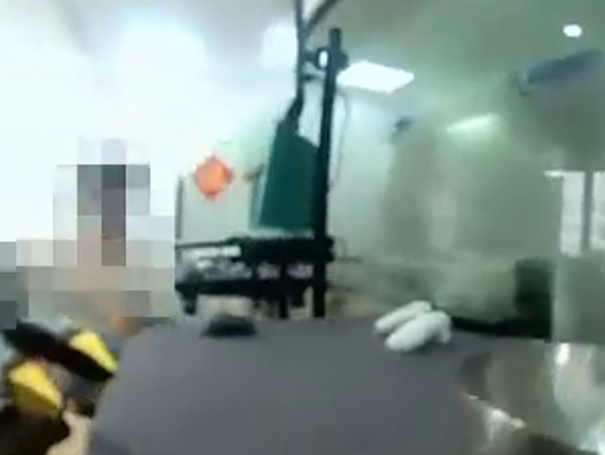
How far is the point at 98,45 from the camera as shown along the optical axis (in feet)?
9.71

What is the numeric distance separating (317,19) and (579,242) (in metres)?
2.20

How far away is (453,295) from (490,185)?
30.7 centimetres

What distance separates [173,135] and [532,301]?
111.80 inches

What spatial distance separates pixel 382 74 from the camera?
1.52m

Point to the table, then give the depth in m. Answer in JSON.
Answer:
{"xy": [240, 431], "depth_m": 0.333}

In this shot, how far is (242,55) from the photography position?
2932mm

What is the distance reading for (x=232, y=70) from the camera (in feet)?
9.74

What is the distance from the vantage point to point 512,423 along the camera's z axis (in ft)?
0.45

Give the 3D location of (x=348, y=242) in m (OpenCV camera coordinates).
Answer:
(0.185, 0.062, 1.732)

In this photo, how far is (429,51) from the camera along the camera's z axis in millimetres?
1185

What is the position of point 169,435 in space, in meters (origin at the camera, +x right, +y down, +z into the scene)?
(-0.123, 0.168, 0.324)

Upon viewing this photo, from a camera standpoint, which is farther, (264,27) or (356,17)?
(264,27)

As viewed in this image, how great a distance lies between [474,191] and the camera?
3.163ft

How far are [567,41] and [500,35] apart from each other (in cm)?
22.6

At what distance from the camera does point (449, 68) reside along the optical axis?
1.08 m

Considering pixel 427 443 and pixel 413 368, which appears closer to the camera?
pixel 427 443
